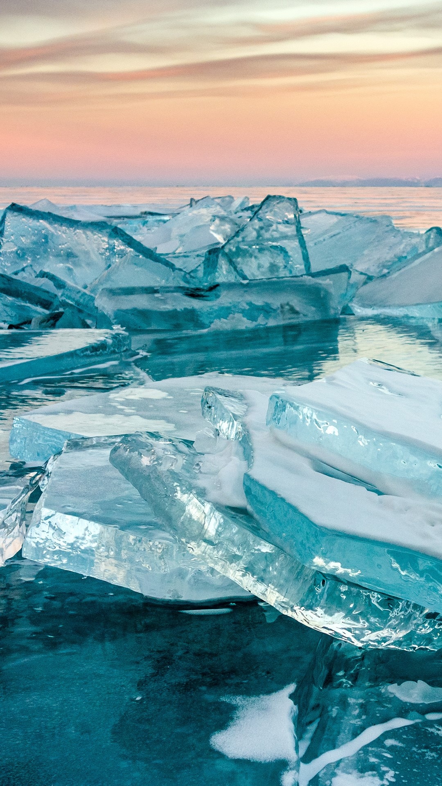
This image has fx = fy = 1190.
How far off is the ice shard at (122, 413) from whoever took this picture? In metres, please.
approximately 4.33 m
